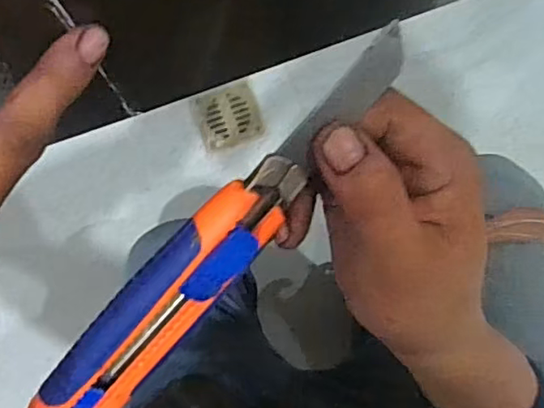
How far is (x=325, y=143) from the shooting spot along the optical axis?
200mm

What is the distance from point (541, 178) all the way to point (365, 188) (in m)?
0.841

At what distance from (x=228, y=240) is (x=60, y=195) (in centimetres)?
77.7

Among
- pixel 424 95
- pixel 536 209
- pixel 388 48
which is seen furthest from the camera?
pixel 424 95

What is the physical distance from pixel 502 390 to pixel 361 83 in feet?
0.551

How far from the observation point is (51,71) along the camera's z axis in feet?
0.654

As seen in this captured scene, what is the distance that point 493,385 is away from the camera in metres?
0.273

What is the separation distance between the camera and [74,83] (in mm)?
205

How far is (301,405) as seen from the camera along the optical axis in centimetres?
49.1

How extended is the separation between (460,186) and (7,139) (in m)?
0.164

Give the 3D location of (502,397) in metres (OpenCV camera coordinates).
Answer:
(0.109, 0.092, 0.275)

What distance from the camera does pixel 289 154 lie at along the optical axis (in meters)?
0.206

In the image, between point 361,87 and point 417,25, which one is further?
point 417,25

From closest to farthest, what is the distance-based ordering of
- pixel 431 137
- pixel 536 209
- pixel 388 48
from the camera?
pixel 388 48
pixel 431 137
pixel 536 209

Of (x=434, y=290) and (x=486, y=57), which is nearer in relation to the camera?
(x=434, y=290)

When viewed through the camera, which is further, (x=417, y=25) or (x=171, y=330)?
(x=417, y=25)

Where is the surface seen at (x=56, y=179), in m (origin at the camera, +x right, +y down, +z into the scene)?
(-0.341, -0.038, 0.908)

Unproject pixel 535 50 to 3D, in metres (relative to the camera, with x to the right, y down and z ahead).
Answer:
(0.418, -0.243, 0.943)

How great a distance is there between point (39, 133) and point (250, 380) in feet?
1.223

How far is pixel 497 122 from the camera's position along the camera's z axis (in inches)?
37.91

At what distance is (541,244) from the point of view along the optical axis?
0.399 metres

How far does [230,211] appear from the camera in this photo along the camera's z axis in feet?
0.669
